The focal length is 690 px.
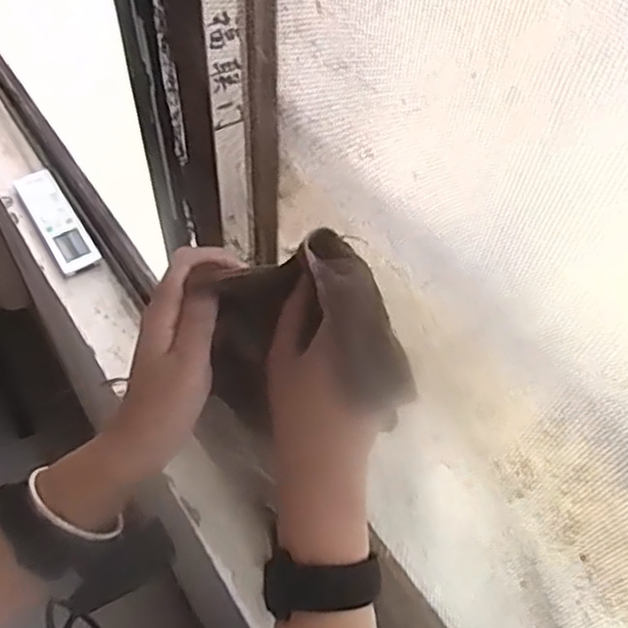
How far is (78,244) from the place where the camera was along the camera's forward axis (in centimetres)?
87.8

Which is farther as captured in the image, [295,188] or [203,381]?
[295,188]

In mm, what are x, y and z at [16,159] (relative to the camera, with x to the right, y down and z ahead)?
(-422, -218, 984)

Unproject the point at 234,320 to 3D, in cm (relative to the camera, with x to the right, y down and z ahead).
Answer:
(-5.0, 0.4, 43.3)

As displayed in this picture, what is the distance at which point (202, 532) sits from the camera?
0.685 metres

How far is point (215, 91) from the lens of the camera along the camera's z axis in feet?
1.266

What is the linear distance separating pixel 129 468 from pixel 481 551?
214 millimetres

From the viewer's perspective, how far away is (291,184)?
464 millimetres

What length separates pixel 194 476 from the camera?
716mm

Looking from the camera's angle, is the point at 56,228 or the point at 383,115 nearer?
the point at 383,115

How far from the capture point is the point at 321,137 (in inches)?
13.15

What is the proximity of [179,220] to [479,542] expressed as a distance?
0.295 meters

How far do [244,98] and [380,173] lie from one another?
0.117 m

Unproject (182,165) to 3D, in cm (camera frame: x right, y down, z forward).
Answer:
(-8.8, -9.9, 46.4)

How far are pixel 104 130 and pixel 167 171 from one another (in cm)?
153.6

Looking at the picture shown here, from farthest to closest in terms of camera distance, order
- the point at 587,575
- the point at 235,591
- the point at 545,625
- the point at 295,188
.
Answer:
the point at 235,591
the point at 295,188
the point at 545,625
the point at 587,575

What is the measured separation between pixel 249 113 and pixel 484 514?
26.8cm

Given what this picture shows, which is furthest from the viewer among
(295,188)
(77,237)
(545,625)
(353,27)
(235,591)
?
(77,237)

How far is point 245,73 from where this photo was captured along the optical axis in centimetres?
38.9

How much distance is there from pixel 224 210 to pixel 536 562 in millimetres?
279

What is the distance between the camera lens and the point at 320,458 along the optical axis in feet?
1.241

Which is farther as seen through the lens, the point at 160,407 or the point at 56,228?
the point at 56,228

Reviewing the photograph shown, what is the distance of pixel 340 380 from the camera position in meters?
0.374
